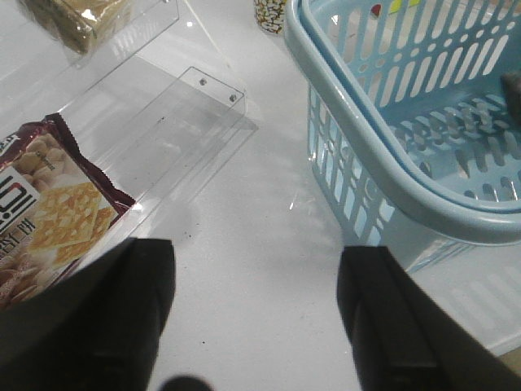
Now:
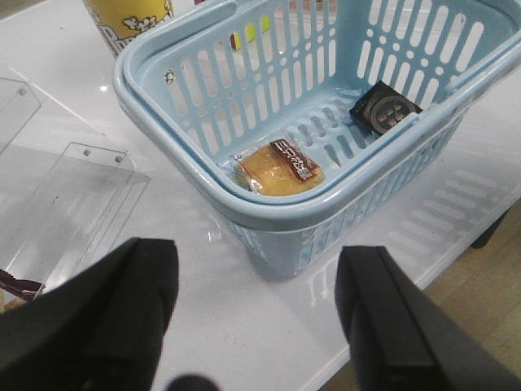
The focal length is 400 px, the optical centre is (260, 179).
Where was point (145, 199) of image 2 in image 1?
[248, 148]
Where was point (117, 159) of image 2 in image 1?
[232, 97]
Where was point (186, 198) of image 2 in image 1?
[290, 159]
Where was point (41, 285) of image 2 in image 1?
[134, 202]
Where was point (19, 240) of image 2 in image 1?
[118, 149]
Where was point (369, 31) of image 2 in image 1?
out of view
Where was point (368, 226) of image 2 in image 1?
[486, 253]
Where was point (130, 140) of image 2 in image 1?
[246, 82]
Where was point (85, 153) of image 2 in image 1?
[202, 82]
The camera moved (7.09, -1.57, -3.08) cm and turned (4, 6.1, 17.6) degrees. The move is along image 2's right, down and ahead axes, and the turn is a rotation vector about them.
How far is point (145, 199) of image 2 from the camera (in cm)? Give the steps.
Match in image 1: (248, 148)
Lens distortion: small
Without the rotation = (248, 148) rotated by (-4, -6.1, -17.6) degrees = (201, 187)
Shift in x = 201 - 145 = 56 px
Pixels from centre = 201 - 260 = -59 px
Depth = (focal length * move right - pixels from centre * move ahead) / shift = (400 * 7.09 - (-59) * (-3.08)) / 56 = (2836 - 181.72) / 56 = 2654.28 / 56 = 47.4 cm
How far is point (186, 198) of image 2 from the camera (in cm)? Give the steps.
Match in image 1: (290, 159)
Lens distortion: small
Without the rotation = (290, 159) rotated by (-4, -6.1, -17.6) degrees = (245, 185)
Shift in x = 245 - 186 = 59 px
Pixels from centre = 245 - 260 = -15 px
Depth = (focal length * move right - pixels from centre * move ahead) / shift = (400 * 7.09 - (-15) * (-3.08)) / 59 = (2836 - 46.2) / 59 = 2789.8 / 59 = 47.3 cm
